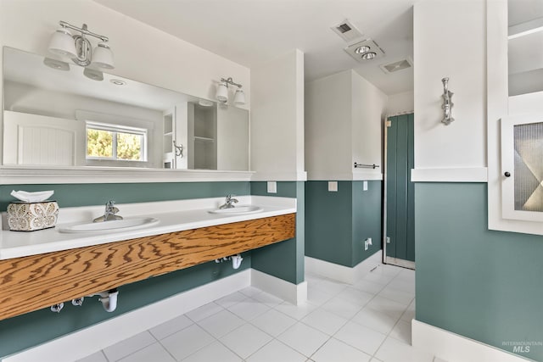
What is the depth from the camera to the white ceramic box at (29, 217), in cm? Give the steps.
Opposite edges: (6, 217), (58, 215)
True size across the line of sight ≈ 25.7 cm
Apparent size = √((58 - 6)² + (217 - 215)²) = 52 px
Focal length ≈ 250 px
Distance = focal length × true size / apparent size = 250 × 25.7 / 52 = 123.6 cm
